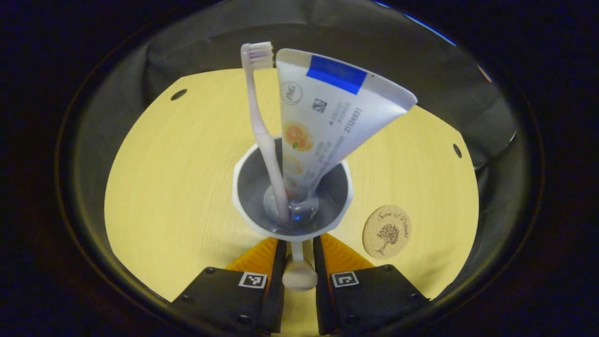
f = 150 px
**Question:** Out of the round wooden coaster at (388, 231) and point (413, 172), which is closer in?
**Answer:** round wooden coaster at (388, 231)

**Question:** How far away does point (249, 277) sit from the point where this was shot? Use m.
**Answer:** 0.065

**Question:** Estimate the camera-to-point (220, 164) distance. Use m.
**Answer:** 0.216

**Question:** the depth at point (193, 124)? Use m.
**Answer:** 0.245

